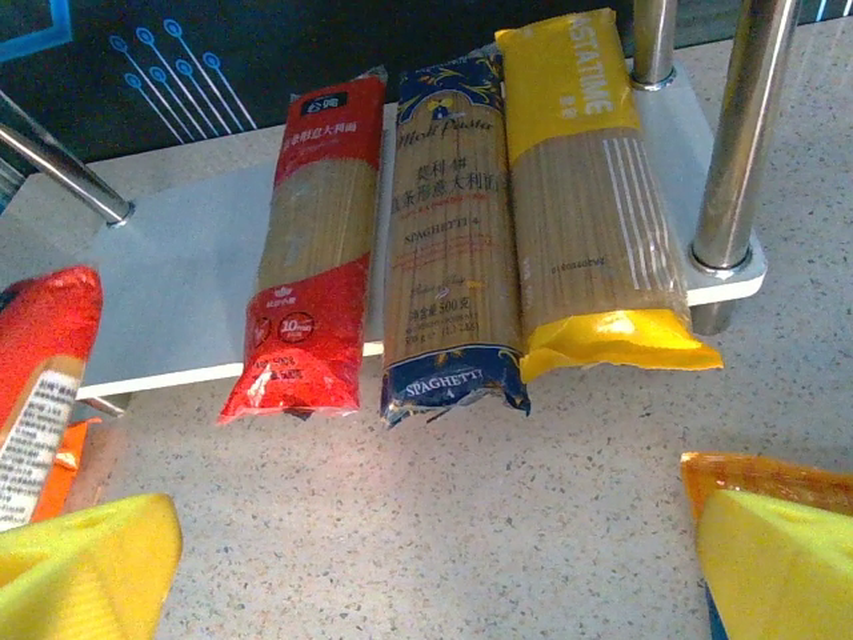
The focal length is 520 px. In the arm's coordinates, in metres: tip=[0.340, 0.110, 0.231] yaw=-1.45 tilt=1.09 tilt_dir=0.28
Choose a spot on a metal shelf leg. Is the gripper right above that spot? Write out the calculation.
Metal shelf leg: at (740, 134)
Where the gripper would land: (560, 624)
Offset right in the picture ≈ 0.107 m
Offset up in the picture ≈ 0.150 m
Picture right, in the arm's axes = (cos(yaw), sin(yaw)) = (cos(-1.45), sin(-1.45)) = (0.121, -0.993)
Picture up, in the arm's axes = (-sin(yaw), cos(yaw)) = (0.993, 0.121)
Move = offset right × picture right + offset up × picture up = 0.107 × (0.121, -0.993) + 0.150 × (0.993, 0.121) = (0.162, -0.088) m
New position = tip + move = (0.340, 0.110) + (0.162, -0.088) = (0.502, 0.022) m
Distance to move = √(0.162² + (-0.088)²) = 0.184 m
Lined up (within 0.02 m)? 0.184 ≥ 0.02, so no
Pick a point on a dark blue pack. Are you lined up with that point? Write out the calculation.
Dark blue pack: at (449, 242)
Where the gripper would land: (560, 624)
Offset right in the picture ≈ -0.025 m
Offset up in the picture ≈ 0.181 m
Picture right, in the arm's axes = (cos(yaw), sin(yaw)) = (cos(-1.45), sin(-1.45)) = (0.121, -0.993)
Picture up, in the arm's axes = (-sin(yaw), cos(yaw)) = (0.993, 0.121)
Move = offset right × picture right + offset up × picture up = -0.025 × (0.121, -0.993) + 0.181 × (0.993, 0.121) = (0.177, 0.047) m
New position = tip + move = (0.340, 0.110) + (0.177, 0.047) = (0.517, 0.157) m
Distance to move = √(0.177² + 0.047²) = 0.183 m
Lined up (within 0.02 m)? 0.183 ≥ 0.02, so no
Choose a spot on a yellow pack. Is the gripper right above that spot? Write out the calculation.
Yellow pack: at (587, 200)
Where the gripper would land: (560, 624)
Offset right in the picture ≈ 0.052 m
Offset up in the picture ≈ 0.190 m
Picture right, in the arm's axes = (cos(yaw), sin(yaw)) = (cos(-1.45), sin(-1.45)) = (0.121, -0.993)
Picture up, in the arm's axes = (-sin(yaw), cos(yaw)) = (0.993, 0.121)
Move = offset right × picture right + offset up × picture up = 0.052 × (0.121, -0.993) + 0.190 × (0.993, 0.121) = (0.195, -0.029) m
New position = tip + move = (0.340, 0.110) + (0.195, -0.029) = (0.535, 0.081) m
Distance to move = √(0.195² + (-0.029)²) = 0.197 m
Lined up (within 0.02 m)? 0.197 ≥ 0.02, so no
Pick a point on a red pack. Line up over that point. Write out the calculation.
Red pack: at (315, 254)
Where the gripper would land: (560, 624)
Offset right in the picture ≈ -0.111 m
Offset up in the picture ≈ 0.196 m
Picture right, in the arm's axes = (cos(yaw), sin(yaw)) = (cos(-1.45), sin(-1.45)) = (0.121, -0.993)
Picture up, in the arm's axes = (-sin(yaw), cos(yaw)) = (0.993, 0.121)
Move = offset right × picture right + offset up × picture up = -0.111 × (0.121, -0.993) + 0.196 × (0.993, 0.121) = (0.181, 0.134) m
New position = tip + move = (0.340, 0.110) + (0.181, 0.134) = (0.521, 0.244) m
Distance to move = √(0.181² + 0.134²) = 0.225 m
Lined up to begin with (within 0.02 m)? 0.225 ≥ 0.02, so no
